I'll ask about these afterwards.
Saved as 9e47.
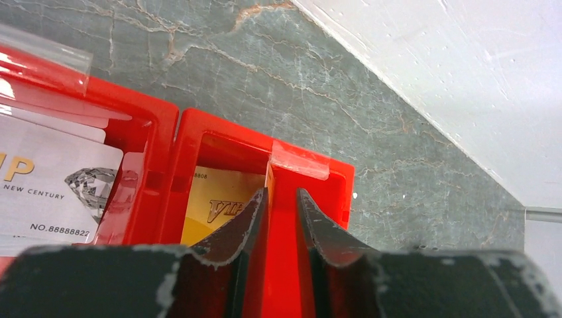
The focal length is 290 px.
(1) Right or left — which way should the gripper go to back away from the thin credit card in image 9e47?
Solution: Right
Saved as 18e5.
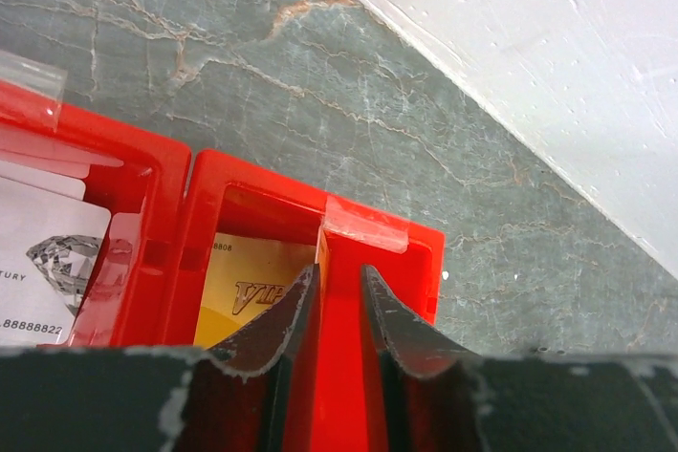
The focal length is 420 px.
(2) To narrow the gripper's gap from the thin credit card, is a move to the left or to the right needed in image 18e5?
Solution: Left
